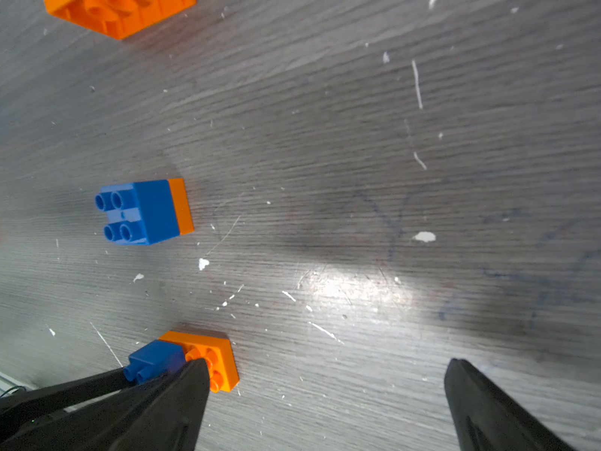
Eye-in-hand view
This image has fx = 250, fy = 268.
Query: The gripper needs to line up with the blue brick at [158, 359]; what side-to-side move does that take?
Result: Left: 4 inches.
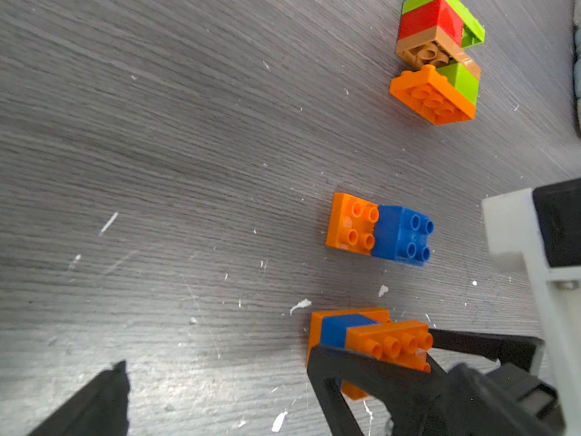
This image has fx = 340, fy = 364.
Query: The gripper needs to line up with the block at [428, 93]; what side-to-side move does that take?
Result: Right: 4 inches.
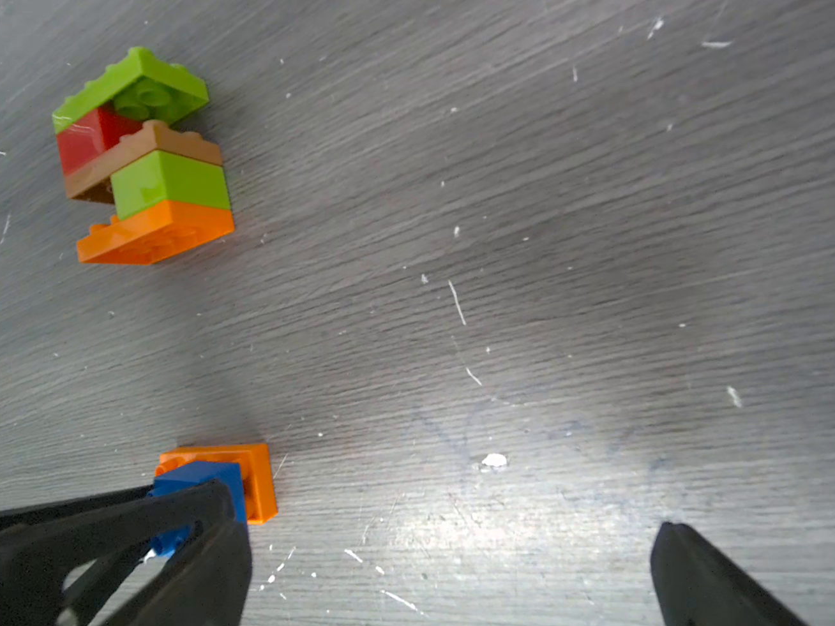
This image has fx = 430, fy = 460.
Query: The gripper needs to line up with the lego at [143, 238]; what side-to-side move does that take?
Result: Left: 5 inches.
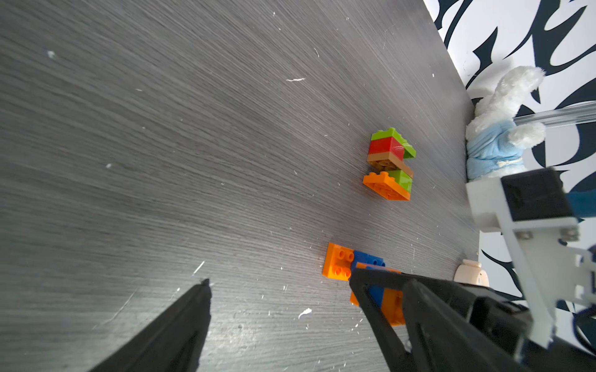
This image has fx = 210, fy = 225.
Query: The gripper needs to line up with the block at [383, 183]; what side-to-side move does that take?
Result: Right: 4 inches.
